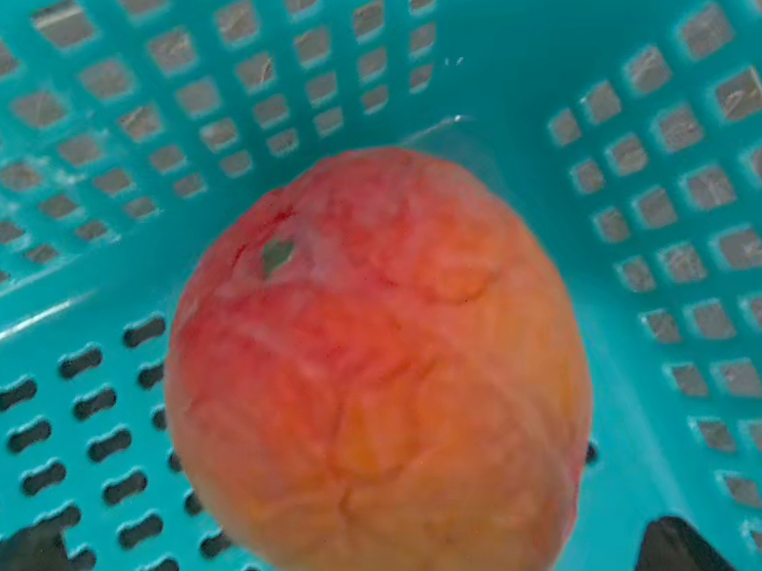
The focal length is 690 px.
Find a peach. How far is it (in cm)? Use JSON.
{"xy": [379, 398], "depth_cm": 9.0}
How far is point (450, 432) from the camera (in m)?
0.092
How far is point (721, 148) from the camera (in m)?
0.112
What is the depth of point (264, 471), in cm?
9.3
